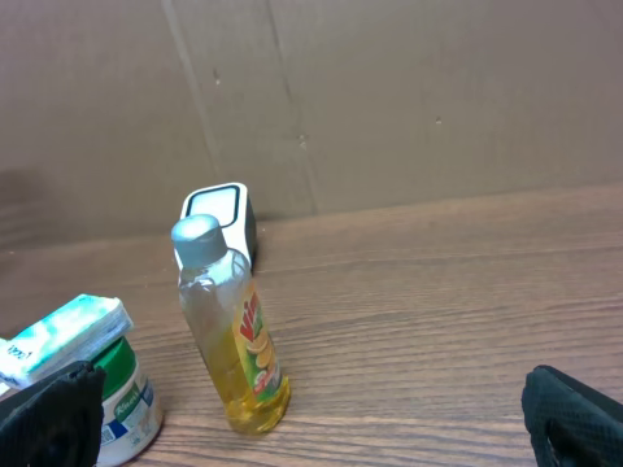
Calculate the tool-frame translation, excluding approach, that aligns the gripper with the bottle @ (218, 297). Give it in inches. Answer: Left 2.6 inches; down 3.0 inches
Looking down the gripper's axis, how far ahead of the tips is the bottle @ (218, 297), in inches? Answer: 5.9 inches
